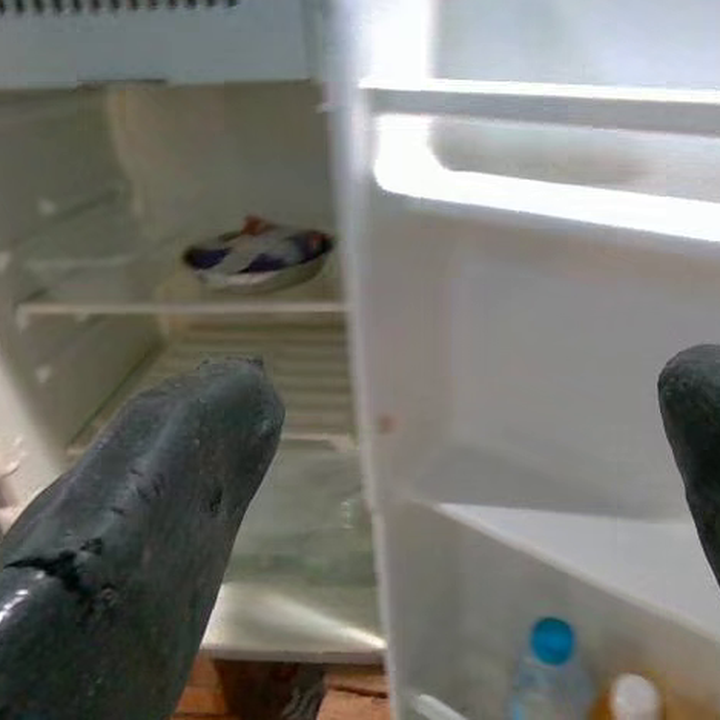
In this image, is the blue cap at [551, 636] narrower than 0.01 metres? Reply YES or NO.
NO.
